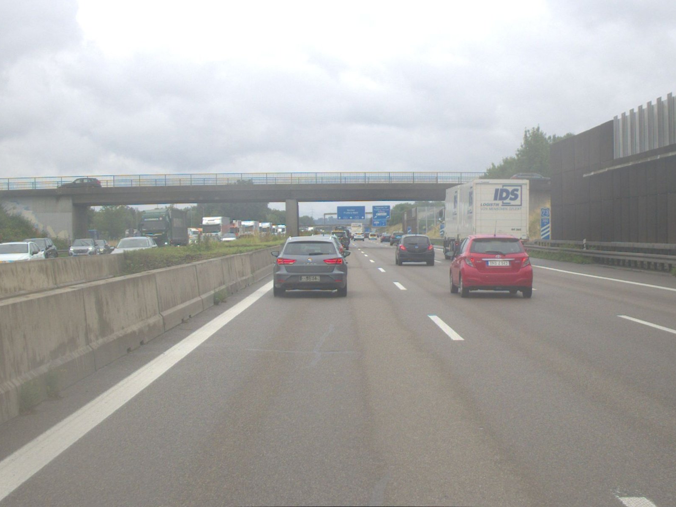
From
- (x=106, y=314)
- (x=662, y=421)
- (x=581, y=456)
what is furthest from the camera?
(x=106, y=314)

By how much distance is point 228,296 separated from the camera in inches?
1179

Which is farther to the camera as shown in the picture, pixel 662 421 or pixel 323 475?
pixel 662 421

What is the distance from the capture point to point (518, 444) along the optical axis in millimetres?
10347

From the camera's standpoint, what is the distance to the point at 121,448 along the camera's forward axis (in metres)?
10.2

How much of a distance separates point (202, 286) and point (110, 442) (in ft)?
51.2

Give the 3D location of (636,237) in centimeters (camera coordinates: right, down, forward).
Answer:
(1452, -78, 7034)

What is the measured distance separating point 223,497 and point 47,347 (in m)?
5.01

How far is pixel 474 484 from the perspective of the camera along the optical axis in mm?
8764

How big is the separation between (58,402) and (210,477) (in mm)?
3850

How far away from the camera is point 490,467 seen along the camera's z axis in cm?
944

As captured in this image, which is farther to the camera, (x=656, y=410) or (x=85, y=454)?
(x=656, y=410)

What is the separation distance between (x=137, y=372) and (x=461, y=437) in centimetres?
564

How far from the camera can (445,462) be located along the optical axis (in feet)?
31.3

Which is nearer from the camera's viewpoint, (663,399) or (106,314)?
(663,399)

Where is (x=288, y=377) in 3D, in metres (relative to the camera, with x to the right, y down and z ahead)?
(-0.52, 1.28, 15.12)

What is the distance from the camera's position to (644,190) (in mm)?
69131

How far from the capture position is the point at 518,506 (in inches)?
316

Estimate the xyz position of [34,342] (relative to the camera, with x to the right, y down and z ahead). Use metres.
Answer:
(-2.59, 0.75, 12.39)

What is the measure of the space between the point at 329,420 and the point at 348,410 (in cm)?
52

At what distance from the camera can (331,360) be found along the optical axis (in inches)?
673

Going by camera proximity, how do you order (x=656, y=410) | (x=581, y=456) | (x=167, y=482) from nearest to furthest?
(x=167, y=482)
(x=581, y=456)
(x=656, y=410)

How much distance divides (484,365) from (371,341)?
354 centimetres
